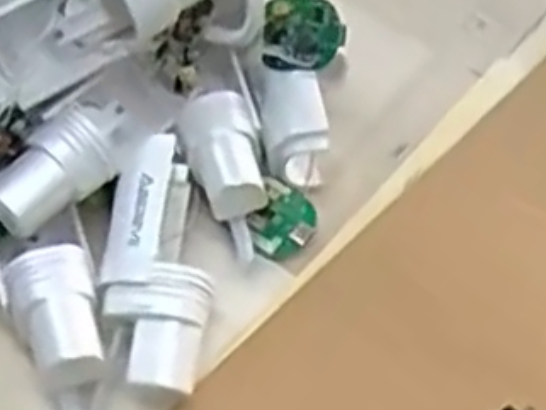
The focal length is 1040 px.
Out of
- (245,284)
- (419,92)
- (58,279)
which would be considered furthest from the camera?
(419,92)

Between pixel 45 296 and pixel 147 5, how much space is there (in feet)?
0.349

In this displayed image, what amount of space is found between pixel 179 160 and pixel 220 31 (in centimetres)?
6.4

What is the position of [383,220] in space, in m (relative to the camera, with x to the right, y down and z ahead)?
(0.043, 0.006, 0.405)

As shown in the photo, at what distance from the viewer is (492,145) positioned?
1.376 feet

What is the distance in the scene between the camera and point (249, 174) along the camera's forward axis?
38.3 centimetres

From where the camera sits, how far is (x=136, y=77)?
398 mm

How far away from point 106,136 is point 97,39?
0.120 ft

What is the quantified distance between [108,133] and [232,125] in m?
0.047

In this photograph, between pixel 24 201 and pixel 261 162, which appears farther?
pixel 261 162

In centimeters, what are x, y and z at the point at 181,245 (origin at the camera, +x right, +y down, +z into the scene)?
(-3.5, 1.5, 39.4)

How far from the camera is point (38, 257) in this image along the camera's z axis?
35.2cm

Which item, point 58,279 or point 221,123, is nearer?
point 58,279

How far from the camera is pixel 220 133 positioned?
39.1 centimetres

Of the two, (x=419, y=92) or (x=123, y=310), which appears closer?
(x=123, y=310)

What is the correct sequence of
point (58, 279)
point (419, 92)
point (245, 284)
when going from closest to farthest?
point (58, 279)
point (245, 284)
point (419, 92)

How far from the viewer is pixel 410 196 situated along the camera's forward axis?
16.13 inches

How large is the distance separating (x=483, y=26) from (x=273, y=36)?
114mm

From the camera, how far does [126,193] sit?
1.214ft

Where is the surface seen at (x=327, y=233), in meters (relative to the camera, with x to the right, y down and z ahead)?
(0.021, 0.011, 0.403)

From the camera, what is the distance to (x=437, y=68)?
458mm

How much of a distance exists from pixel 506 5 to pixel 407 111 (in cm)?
7.5

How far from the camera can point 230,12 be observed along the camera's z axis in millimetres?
430
